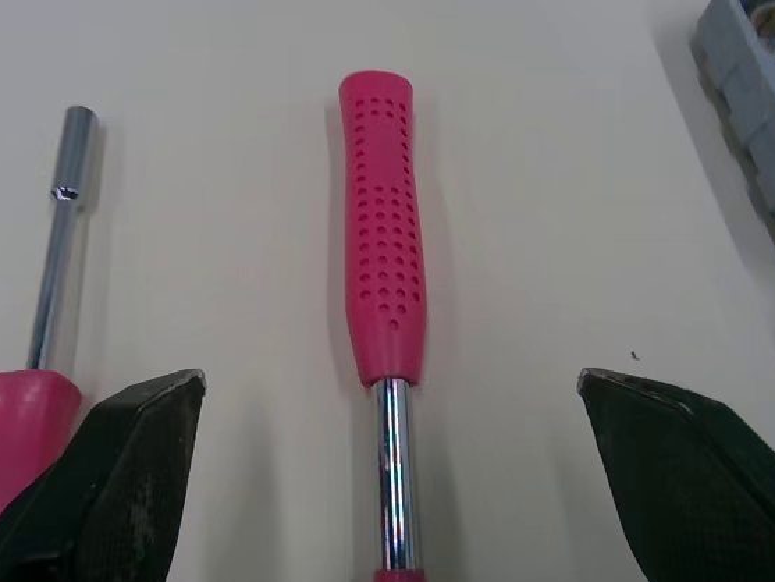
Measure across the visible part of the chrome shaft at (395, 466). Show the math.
Real size: about 4.3 cm
Endpoints: (391, 378), (401, 569)
Size in the image = sqrt((401 - 391)^2 + (569 - 378)^2) = 191 px
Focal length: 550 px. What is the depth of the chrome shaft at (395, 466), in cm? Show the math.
Depth = focal length * real size / size in the image = 550 * 4.3 / 191 = 12.4 cm
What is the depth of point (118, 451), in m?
0.065
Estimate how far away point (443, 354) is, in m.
0.148
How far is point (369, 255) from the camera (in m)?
0.147
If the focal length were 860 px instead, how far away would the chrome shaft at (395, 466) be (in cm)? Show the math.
Depth = focal length * real size / size in the image = 860 * 4.3 / 191 = 19.4 cm
